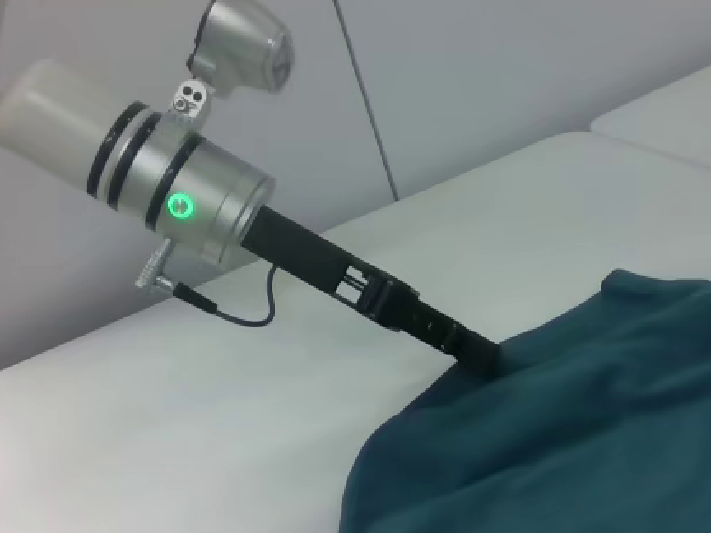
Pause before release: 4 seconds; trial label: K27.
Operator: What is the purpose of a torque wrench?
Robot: A torque wrench is used to tighten a fastener to a specified torque.
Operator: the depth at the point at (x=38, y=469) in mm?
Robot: 633
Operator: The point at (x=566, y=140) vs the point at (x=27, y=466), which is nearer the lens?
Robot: point at (x=27, y=466)
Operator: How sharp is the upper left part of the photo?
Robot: The upper left part is somewhat soft, and the edges of the silver equipment there appear blurred.
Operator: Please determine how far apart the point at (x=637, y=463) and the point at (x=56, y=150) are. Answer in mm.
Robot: 307
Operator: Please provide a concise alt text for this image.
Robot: A silver robotic arm with a black gripper attachment reaches down to a dark teal cloth on a white surface.
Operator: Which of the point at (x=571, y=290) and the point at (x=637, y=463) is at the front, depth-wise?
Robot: point at (x=637, y=463)
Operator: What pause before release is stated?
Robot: 4 seconds
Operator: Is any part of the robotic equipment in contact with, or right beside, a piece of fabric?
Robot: Yes, the tip of the black attachment meets the fabric.
